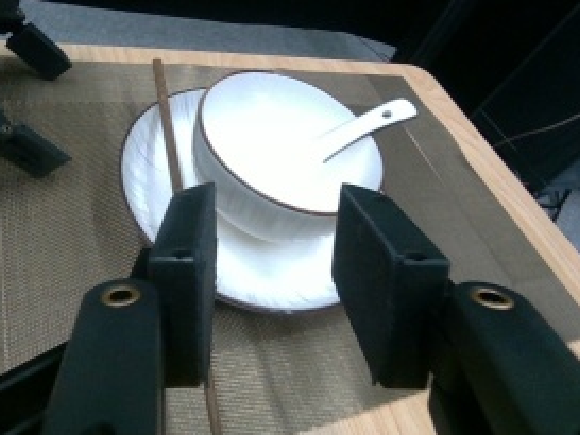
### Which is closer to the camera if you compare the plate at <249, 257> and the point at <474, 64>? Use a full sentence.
Of the plate at <249, 257> and the point at <474, 64>, the one in front from the camera's view is the plate at <249, 257>.

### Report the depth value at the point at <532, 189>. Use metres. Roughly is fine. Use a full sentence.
The distance between the lens and the point at <532, 189> is 1.50 m.

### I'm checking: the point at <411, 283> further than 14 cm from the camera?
Nope

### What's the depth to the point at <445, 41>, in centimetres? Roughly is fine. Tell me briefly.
The depth of the point at <445, 41> is 133 cm.

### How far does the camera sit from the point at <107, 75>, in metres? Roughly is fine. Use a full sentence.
The estimated depth of the point at <107, 75> from the camera is 0.35 m.

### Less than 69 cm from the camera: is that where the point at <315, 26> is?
Nope

